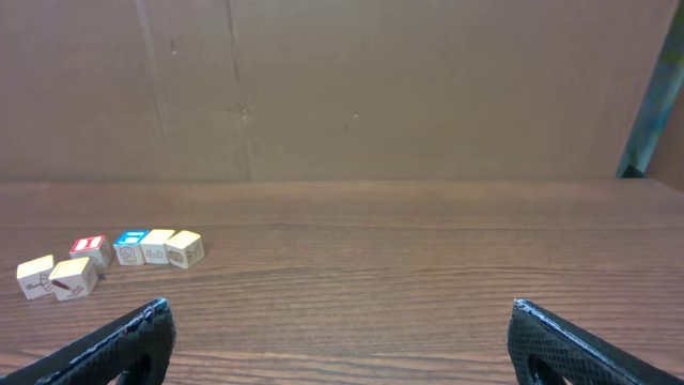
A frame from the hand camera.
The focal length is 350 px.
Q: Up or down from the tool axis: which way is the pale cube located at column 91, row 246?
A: For pointing at the pale cube located at column 91, row 246, the required vertical shift in the gripper's frame is down.
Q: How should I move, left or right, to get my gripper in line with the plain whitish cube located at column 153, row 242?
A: Pretty sure it's left.
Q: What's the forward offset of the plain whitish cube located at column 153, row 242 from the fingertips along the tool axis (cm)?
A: I'd say 27.4 cm.
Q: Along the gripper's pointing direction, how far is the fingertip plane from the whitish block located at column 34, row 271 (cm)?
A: The whitish block located at column 34, row 271 is 22.0 cm ahead.
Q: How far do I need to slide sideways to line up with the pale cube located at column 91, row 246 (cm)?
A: Around 29.1 cm to the left.
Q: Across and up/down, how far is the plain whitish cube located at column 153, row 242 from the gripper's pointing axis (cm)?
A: Shift 22.2 cm to the left and 15.4 cm down.
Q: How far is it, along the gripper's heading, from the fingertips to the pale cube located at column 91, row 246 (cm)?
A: About 26.4 cm, forward only.
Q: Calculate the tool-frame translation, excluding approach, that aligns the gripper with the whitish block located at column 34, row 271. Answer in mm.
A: The sideways and vertical offset from the gripper's axis to the whitish block located at column 34, row 271 is 323 mm to the left and 156 mm down.
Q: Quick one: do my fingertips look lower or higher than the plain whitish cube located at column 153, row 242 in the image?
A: In the image, the fingertips appear lower than the plain whitish cube located at column 153, row 242.
